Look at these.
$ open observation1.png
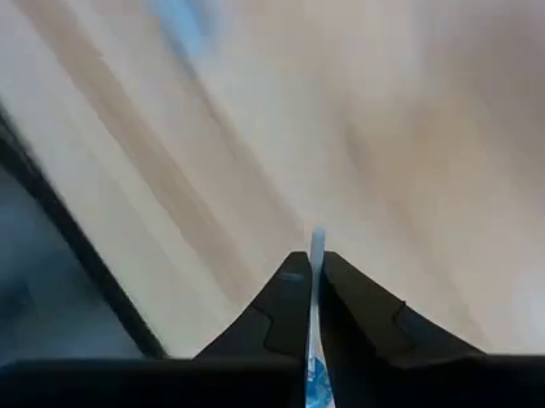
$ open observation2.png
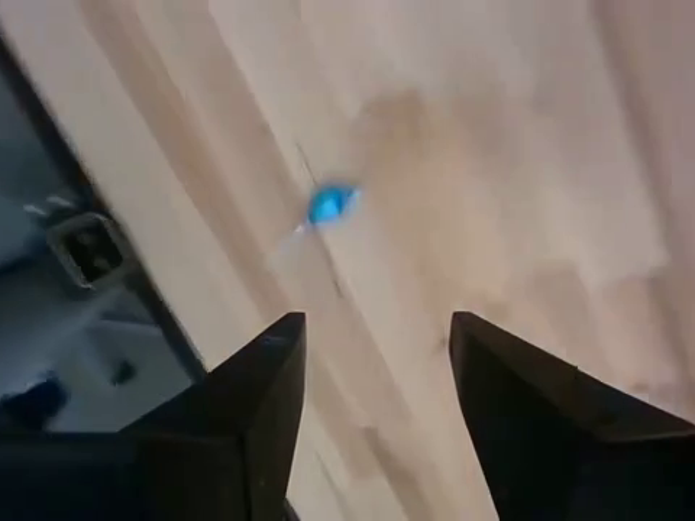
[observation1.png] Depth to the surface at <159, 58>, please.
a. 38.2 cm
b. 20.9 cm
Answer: b
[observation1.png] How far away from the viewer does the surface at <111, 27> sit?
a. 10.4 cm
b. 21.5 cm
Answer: b
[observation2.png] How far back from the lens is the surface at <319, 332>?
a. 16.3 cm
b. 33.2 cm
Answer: b
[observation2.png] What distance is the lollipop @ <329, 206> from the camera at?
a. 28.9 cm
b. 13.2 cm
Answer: a
